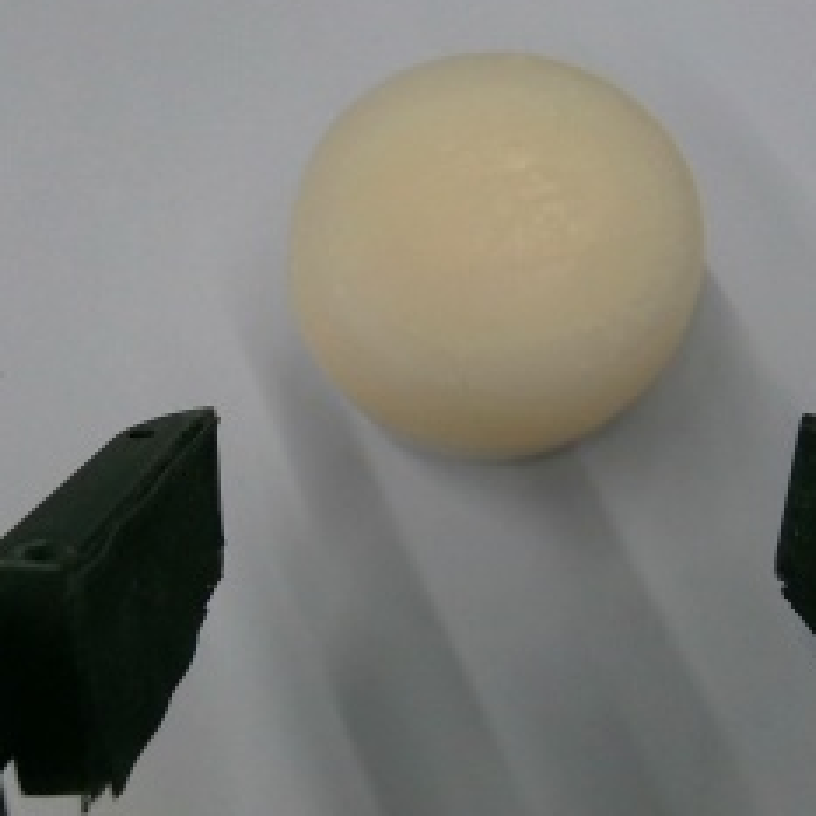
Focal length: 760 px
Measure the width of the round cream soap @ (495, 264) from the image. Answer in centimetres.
I'd estimate 6.4 centimetres.
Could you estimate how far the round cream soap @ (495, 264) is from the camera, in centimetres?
About 11.2 centimetres from the camera.
